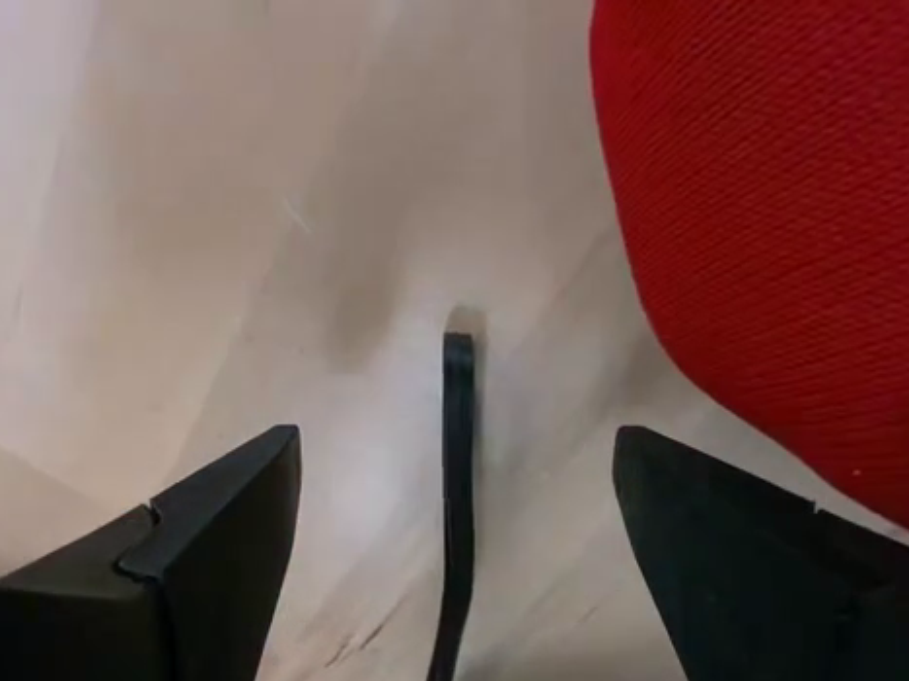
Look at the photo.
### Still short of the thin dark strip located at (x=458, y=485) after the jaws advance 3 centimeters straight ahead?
No.

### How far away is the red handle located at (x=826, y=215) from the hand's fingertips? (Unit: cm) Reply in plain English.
6.8 centimeters.

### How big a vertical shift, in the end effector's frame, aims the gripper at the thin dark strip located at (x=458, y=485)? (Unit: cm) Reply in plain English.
Moving 1.3 centimeters down aligns it.

